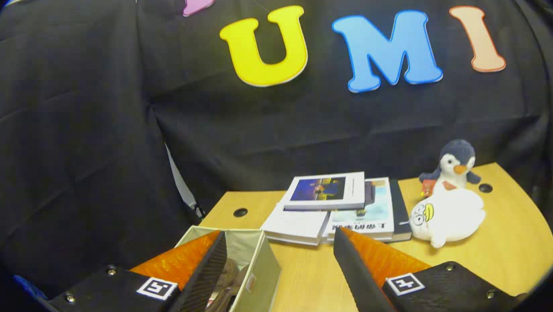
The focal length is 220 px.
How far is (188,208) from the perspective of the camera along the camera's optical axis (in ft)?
3.78

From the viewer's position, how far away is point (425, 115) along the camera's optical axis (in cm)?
63.3

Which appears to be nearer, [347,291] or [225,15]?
[347,291]

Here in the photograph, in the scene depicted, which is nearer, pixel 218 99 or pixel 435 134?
pixel 435 134

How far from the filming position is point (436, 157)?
0.68 meters

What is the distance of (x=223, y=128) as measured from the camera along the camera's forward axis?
915 millimetres

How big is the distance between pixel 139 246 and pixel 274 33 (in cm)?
117.4

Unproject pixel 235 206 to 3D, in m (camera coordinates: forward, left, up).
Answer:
(0.839, 0.160, -0.230)

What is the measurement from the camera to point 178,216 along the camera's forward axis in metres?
1.06

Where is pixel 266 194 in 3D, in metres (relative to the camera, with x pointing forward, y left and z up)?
(0.870, 0.039, -0.178)

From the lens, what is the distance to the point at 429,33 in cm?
49.2

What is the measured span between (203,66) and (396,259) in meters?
0.95

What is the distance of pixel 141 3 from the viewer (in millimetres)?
725

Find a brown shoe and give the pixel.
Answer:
(225, 294)

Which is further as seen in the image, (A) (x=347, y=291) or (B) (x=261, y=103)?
(B) (x=261, y=103)

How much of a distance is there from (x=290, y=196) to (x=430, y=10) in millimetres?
886

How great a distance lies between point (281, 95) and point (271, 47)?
21.2 centimetres

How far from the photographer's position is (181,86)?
88.7 cm
